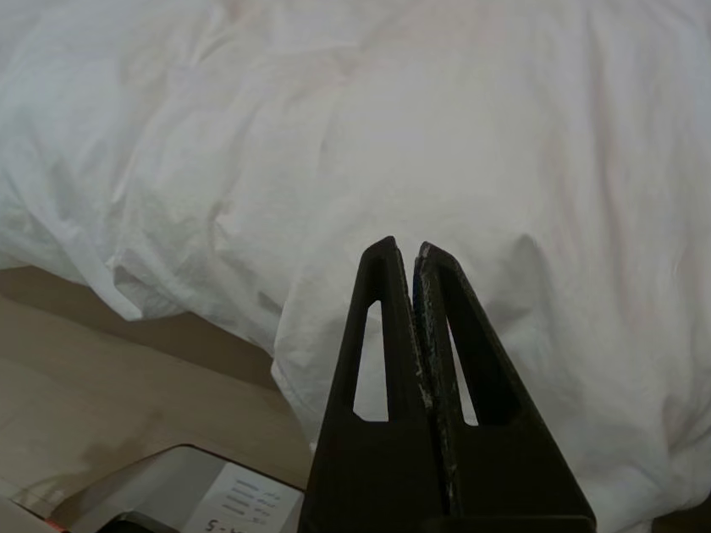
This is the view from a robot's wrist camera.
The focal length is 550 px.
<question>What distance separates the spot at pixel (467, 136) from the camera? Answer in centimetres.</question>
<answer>37.5 centimetres</answer>
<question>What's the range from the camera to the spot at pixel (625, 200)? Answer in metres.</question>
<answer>0.337 metres</answer>
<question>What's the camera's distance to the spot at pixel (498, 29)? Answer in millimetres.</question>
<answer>424 millimetres</answer>
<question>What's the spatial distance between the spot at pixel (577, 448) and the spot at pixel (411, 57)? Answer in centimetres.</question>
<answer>31.5 centimetres</answer>
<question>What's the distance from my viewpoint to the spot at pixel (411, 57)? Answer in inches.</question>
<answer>17.3 inches</answer>
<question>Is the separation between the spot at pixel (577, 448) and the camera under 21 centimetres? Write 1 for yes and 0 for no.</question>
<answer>0</answer>
